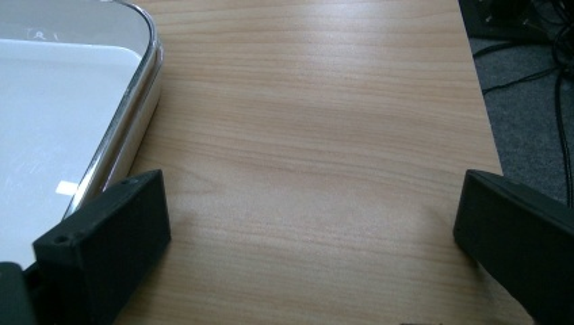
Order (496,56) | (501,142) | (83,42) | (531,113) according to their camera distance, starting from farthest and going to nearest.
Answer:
1. (496,56)
2. (531,113)
3. (501,142)
4. (83,42)

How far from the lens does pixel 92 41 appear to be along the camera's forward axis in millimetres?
135

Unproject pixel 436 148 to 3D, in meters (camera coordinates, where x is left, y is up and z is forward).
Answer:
(-0.057, 0.005, 0.112)

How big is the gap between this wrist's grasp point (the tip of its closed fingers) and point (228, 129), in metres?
0.038

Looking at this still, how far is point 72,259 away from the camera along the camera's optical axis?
5.2 centimetres

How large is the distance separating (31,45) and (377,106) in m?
0.161

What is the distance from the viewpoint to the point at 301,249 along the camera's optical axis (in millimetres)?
94

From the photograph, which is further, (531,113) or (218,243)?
(531,113)

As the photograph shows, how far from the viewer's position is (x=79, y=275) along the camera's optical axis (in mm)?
54

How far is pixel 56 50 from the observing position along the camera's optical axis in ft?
0.444

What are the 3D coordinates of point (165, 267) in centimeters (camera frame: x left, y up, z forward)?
(3.8, -3.3, 9.1)

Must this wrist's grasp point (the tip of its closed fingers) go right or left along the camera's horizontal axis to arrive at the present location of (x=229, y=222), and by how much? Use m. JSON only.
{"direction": "left", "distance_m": 0.028}

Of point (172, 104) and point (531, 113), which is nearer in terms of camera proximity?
point (172, 104)

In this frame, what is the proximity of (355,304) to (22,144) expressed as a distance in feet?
0.440

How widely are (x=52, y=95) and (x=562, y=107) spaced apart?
1.431 meters

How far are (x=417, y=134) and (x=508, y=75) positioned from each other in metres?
1.328

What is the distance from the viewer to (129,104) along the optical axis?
96 millimetres

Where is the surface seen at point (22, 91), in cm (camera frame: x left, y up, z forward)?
(11.2, 3.0, 12.4)

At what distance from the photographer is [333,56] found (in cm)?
13.8

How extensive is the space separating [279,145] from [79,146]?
7.7cm

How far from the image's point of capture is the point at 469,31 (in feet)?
3.943

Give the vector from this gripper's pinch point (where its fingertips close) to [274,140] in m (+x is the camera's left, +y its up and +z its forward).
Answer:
(0.014, 0.015, 0.002)

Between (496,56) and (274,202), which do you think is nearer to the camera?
(274,202)

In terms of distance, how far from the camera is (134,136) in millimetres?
103

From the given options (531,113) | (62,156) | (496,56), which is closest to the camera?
(62,156)

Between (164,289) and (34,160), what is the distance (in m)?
0.073

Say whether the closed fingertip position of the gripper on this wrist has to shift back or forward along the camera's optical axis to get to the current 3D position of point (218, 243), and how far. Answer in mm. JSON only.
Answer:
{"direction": "back", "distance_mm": 17}
